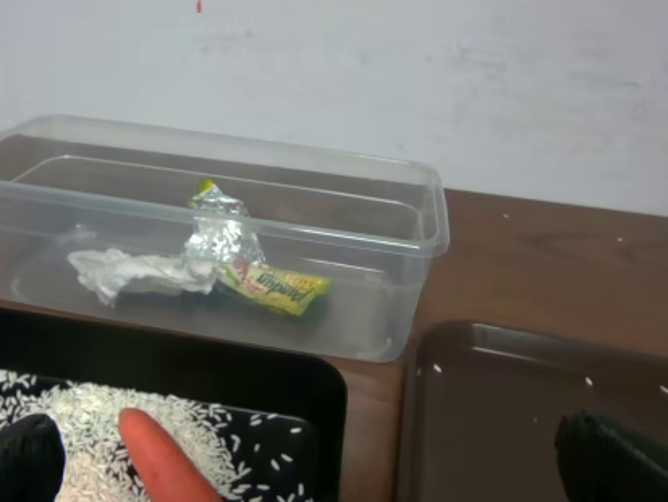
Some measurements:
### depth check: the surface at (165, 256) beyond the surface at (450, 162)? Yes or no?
No

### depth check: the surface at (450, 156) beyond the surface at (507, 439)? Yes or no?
Yes

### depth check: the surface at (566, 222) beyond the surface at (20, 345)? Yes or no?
Yes

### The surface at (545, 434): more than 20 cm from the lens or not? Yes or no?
Yes

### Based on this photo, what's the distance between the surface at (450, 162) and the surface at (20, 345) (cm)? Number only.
46.7

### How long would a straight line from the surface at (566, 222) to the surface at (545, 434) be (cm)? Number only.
32.4

